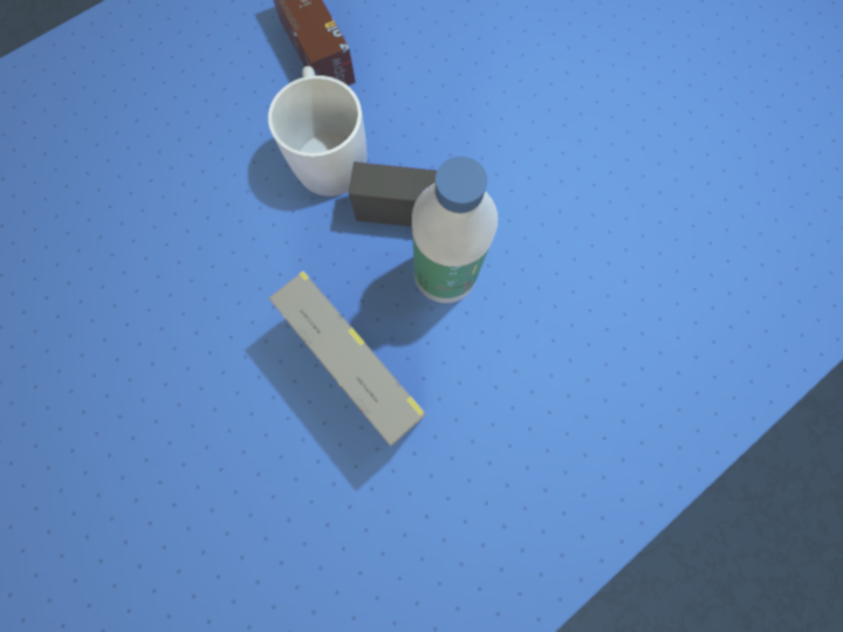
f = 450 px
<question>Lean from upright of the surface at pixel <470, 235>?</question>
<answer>27°.</answer>
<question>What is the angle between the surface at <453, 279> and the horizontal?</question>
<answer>90°.</answer>
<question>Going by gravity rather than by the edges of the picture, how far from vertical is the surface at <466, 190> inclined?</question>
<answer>90°.</answer>
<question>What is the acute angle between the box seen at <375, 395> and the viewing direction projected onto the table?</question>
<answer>42°.</answer>
